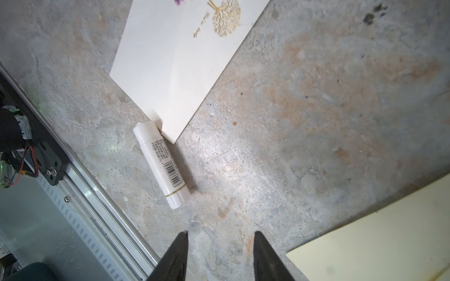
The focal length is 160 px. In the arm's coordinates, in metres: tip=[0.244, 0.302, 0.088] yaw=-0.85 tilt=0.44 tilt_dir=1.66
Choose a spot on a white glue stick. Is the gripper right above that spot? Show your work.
White glue stick: at (153, 147)
Going straight down, the gripper lands at: (241, 188)
Gap right in the image ≈ -0.085 m
Gap up in the image ≈ 0.039 m
Image right, in the arm's axes = (cos(yaw), sin(yaw)) = (cos(-0.85), sin(-0.85)) = (0.660, -0.751)
Image up, in the arm's axes = (-sin(yaw), cos(yaw)) = (0.751, 0.660)
Move = gap right × image right + gap up × image up = -0.085 × (0.660, -0.751) + 0.039 × (0.751, 0.660) = (-0.027, 0.090) m
New position = tip + move = (0.244, 0.302) + (-0.027, 0.090) = (0.217, 0.392) m
Distance to move = √((-0.027)² + 0.090²) = 0.094 m
Lined up (within 0.02 m)? 0.094 ≥ 0.02, so no
